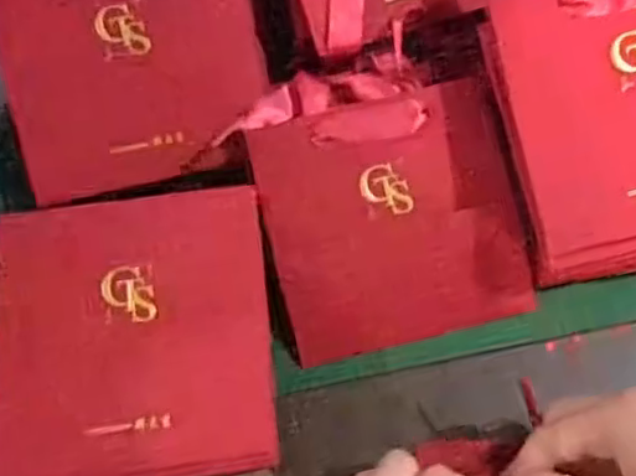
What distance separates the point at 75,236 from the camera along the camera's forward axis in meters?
0.435

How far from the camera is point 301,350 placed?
452mm

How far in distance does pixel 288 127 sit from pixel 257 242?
0.220ft

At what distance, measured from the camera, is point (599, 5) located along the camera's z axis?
0.385m

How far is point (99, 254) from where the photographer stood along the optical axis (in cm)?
43.8

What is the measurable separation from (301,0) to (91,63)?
4.95 inches

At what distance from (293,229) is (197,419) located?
4.48 inches

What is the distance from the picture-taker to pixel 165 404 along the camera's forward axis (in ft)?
1.455

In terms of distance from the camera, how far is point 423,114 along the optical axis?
439 millimetres

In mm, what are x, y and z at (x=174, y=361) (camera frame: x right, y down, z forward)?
(-77, 66, 446)

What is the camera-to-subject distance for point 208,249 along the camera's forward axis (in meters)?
0.449

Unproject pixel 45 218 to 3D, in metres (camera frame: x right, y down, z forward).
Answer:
(-0.142, -0.011, 0.432)

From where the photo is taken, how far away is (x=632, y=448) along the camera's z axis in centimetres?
32.7

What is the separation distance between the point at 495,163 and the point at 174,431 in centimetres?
22.8

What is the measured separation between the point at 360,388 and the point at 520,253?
0.118 meters

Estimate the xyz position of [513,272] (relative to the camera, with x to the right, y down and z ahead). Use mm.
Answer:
(113, 19, 449)

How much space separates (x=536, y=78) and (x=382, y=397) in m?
0.196

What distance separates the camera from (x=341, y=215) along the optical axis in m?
0.448
